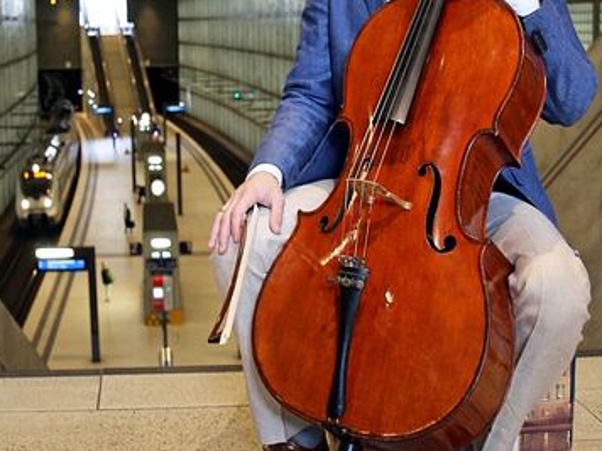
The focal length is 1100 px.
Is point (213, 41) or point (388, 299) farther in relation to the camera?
point (213, 41)

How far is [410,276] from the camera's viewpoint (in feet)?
6.37

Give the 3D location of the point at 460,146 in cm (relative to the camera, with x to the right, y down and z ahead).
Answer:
(29, -15, 202)

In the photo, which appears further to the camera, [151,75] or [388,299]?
[151,75]

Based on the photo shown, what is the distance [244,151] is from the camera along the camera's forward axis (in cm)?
3053

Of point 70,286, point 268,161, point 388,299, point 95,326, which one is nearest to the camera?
point 388,299

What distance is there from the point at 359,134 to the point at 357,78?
146 millimetres

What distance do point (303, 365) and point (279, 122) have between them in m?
0.71

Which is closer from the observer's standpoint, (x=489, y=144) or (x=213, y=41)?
(x=489, y=144)

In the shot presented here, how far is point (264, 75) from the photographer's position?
80.2 ft

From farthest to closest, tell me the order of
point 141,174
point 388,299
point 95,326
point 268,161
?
point 141,174 → point 95,326 → point 268,161 → point 388,299

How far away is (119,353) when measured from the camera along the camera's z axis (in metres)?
16.4

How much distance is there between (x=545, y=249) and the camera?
2266 millimetres

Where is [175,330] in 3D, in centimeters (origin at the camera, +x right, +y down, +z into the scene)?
(-200, 165, 1764)

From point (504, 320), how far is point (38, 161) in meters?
22.9

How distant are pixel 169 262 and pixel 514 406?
14.9 meters

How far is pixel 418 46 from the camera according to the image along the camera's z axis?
2.08 m

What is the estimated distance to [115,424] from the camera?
3.11 meters

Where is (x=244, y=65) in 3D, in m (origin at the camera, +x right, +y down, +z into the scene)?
(-1.48, -4.21, 28.68)

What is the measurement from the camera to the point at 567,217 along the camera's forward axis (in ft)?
16.1

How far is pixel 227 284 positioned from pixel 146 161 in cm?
2221

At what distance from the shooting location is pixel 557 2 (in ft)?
7.53

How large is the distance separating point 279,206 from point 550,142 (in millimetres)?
3094
